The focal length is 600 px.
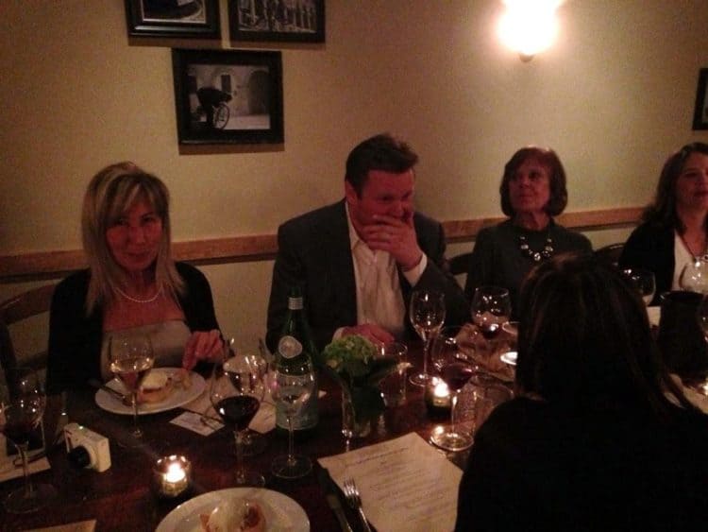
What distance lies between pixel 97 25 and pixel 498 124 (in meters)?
1.92

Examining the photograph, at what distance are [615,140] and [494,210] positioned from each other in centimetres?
86

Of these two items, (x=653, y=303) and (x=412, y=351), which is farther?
(x=653, y=303)

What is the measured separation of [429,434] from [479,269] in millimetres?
1443

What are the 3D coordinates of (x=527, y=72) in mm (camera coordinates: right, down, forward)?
(894, -998, 3082)

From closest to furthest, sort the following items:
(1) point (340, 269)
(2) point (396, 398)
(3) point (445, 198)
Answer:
(2) point (396, 398) < (1) point (340, 269) < (3) point (445, 198)

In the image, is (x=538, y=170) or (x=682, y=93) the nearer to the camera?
(x=538, y=170)

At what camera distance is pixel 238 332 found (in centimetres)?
285

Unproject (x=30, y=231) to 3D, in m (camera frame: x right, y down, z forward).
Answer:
(-1.31, -0.14, 2.42)

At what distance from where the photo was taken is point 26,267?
2.41 m

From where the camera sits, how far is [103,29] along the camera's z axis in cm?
234

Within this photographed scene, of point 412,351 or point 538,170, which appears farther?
point 538,170

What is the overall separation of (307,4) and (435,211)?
3.84 feet

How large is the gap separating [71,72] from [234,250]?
963 mm

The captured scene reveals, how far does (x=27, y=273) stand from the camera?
2.42 metres

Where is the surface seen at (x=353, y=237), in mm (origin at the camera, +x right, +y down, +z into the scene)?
(-2, -100, 2117)

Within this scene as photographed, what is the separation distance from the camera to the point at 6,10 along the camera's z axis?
7.29 ft

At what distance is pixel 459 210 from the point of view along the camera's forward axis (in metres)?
3.14

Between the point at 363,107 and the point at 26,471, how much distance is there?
2132mm

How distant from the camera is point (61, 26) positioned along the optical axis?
229cm

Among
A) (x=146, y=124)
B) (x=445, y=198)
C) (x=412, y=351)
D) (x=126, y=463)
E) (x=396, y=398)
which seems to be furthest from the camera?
(x=445, y=198)

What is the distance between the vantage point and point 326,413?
1359 mm

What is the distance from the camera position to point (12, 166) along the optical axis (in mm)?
2352
